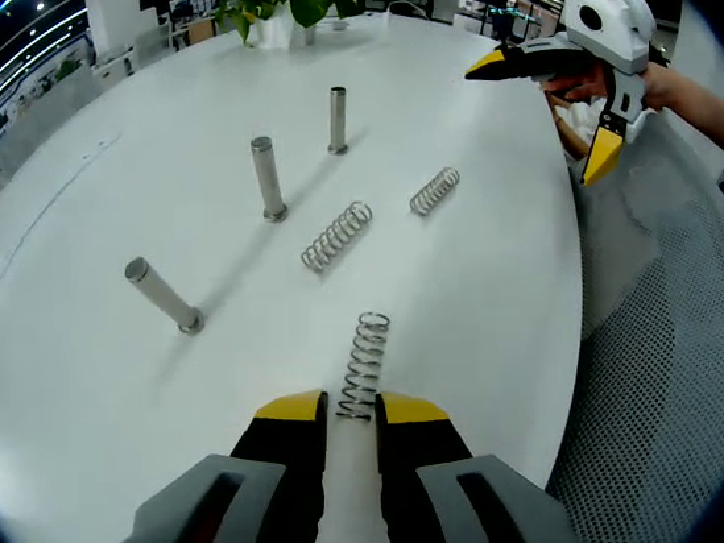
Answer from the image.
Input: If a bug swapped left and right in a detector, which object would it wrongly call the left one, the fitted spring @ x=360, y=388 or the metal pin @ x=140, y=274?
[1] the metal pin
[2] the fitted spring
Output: [2]
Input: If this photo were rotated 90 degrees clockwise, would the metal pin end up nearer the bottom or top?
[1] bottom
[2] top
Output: [2]
